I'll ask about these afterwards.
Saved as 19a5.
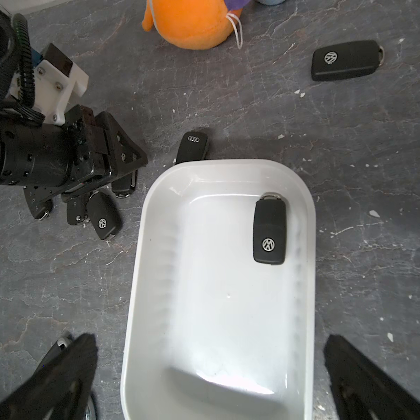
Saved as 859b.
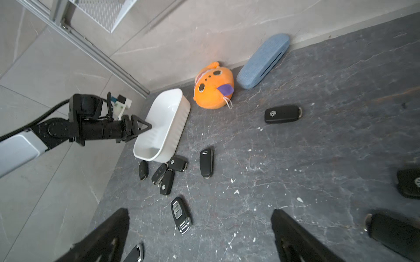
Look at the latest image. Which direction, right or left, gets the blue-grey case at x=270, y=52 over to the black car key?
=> Left.
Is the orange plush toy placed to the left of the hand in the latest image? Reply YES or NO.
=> NO.
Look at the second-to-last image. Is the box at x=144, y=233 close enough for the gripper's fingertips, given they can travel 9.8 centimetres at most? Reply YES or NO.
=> NO.
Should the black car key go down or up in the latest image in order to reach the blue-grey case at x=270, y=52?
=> Up.
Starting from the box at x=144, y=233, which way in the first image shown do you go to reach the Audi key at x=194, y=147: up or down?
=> Up.
